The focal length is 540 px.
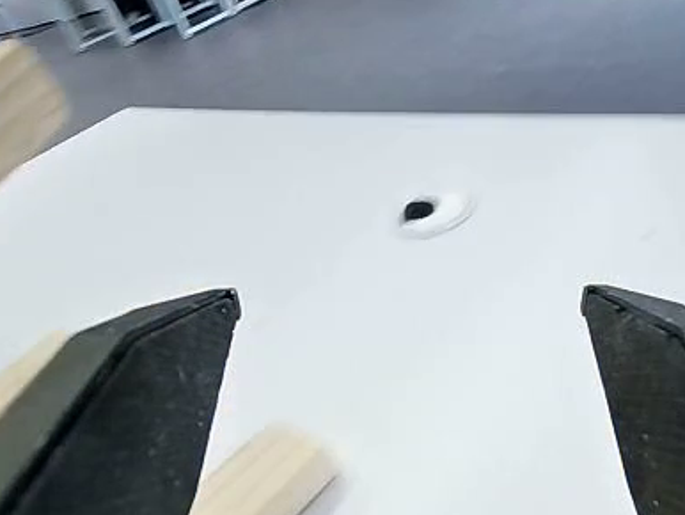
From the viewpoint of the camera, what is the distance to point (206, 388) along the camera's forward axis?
9.3 centimetres

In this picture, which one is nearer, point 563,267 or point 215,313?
point 215,313

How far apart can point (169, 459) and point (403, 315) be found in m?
0.23

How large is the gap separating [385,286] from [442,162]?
14.3 centimetres

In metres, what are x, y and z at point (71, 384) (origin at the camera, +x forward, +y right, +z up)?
(0.064, -0.030, -0.014)

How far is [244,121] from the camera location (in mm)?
678

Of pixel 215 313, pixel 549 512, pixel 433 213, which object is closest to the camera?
pixel 215 313

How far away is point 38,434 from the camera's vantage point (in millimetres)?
58

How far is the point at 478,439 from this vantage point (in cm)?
22.6

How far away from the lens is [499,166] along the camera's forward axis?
392 millimetres

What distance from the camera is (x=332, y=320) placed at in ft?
1.07

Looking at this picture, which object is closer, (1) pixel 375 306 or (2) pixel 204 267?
(1) pixel 375 306

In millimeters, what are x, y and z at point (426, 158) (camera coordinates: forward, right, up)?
(439, 70, 81)

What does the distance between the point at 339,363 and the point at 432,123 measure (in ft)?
0.91

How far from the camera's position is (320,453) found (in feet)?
0.81

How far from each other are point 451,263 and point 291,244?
13.7 centimetres

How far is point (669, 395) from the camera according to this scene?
0.07 m

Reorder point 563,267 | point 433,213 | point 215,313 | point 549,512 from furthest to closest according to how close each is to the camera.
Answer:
point 433,213 > point 563,267 > point 549,512 > point 215,313

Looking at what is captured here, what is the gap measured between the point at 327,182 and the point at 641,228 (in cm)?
26.2

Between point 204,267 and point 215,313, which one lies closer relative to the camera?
point 215,313

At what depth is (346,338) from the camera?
307mm

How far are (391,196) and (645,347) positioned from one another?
346 mm

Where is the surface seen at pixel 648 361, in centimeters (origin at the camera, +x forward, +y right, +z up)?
(7.3, 4.4, -1.5)
